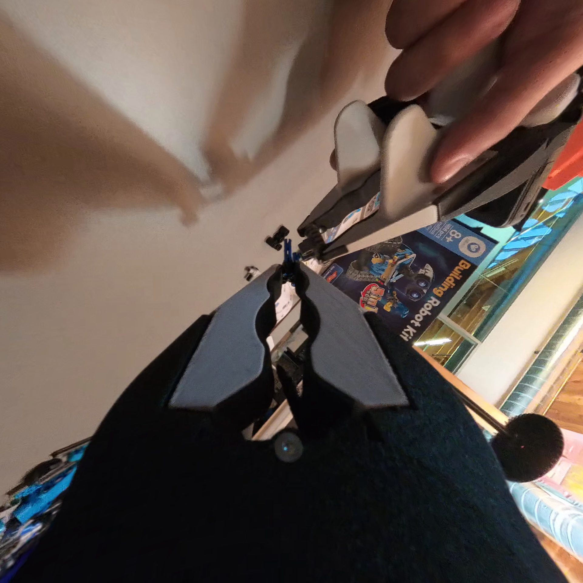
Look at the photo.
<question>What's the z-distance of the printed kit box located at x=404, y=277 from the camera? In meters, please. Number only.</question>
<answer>0.484</answer>
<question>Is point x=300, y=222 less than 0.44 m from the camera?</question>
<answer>Yes</answer>
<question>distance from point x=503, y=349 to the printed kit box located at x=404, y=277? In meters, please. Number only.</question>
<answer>4.221</answer>
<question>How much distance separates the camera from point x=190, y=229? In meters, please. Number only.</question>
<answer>0.150</answer>
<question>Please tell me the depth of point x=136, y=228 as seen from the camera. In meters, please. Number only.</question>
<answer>0.122</answer>
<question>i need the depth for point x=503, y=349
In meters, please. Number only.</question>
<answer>3.506</answer>
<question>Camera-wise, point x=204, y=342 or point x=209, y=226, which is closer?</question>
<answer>point x=204, y=342</answer>
